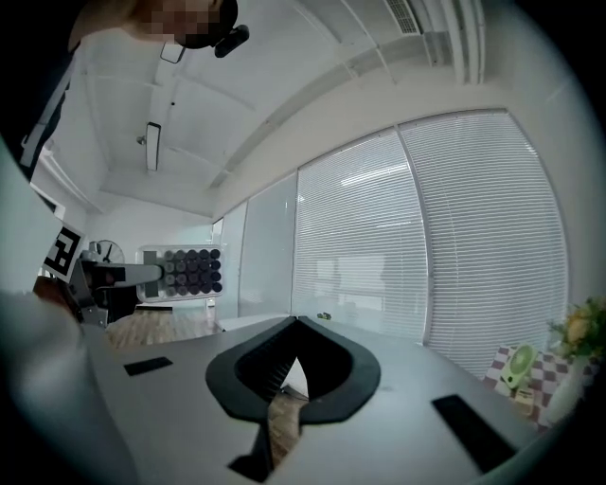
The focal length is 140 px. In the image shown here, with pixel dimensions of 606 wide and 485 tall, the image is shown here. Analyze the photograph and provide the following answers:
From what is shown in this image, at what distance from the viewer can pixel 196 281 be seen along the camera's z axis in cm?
21.1

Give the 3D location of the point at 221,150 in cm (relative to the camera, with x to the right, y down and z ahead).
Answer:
(-147.6, -167.4, 210.4)

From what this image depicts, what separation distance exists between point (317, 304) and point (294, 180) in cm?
124.6

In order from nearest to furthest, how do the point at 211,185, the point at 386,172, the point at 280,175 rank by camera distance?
the point at 386,172
the point at 280,175
the point at 211,185

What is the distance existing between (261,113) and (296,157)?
97.2 centimetres

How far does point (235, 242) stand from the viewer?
2110 mm

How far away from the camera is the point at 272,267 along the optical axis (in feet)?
4.80

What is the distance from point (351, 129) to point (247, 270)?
6.393ft

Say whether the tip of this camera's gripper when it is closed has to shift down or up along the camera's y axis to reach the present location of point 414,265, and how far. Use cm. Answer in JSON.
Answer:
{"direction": "down", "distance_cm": 7.9}

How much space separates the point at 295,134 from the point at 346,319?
81.67 inches

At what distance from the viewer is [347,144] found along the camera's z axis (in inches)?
43.46

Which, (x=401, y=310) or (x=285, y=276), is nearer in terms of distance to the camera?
(x=401, y=310)

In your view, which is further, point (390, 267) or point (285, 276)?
point (285, 276)

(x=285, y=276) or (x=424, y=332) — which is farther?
(x=285, y=276)

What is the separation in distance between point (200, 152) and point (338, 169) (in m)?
2.61

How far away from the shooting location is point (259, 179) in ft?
6.30

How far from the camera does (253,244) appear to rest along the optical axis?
1.76 meters

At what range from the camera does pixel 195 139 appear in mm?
1764

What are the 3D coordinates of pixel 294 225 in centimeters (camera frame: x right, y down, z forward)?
(-8.8, -16.5, 136.9)

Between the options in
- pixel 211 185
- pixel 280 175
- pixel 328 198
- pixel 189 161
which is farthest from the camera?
pixel 211 185

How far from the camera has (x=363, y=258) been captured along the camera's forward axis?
91.3 cm

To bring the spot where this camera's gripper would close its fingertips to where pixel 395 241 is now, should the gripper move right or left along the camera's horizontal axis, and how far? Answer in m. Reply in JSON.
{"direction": "right", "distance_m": 0.578}

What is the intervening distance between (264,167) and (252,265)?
140.8cm

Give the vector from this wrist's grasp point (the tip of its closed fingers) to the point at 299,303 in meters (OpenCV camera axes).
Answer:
(-0.023, 0.466, 1.064)

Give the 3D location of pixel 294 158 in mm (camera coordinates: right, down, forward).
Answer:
(-94, -972, 1506)

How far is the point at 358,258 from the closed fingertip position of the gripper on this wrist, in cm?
91.4

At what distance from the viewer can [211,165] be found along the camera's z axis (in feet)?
7.93
